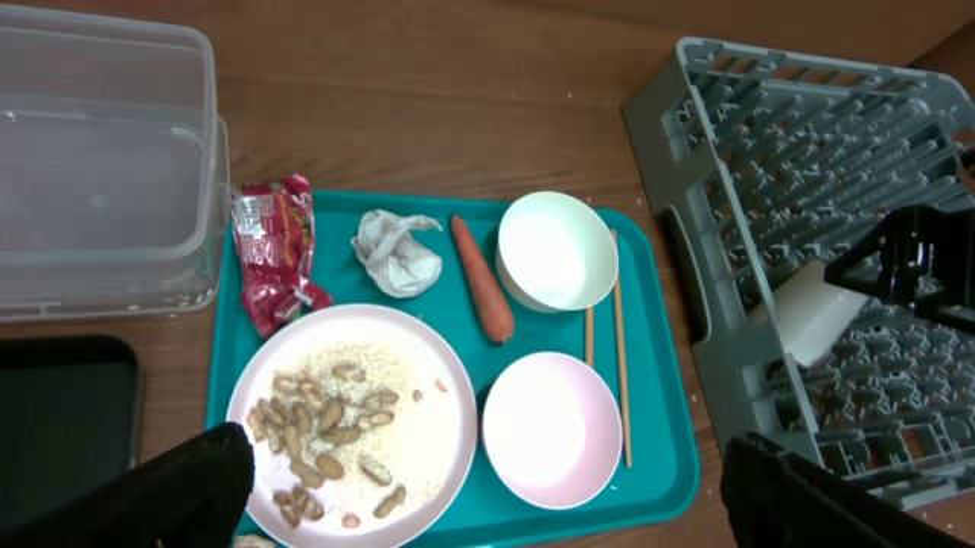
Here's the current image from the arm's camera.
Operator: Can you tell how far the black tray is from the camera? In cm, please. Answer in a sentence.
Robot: That's 34.0 cm.
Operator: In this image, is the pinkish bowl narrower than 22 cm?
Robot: yes
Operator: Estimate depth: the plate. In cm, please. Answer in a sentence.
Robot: It's about 40.8 cm away.
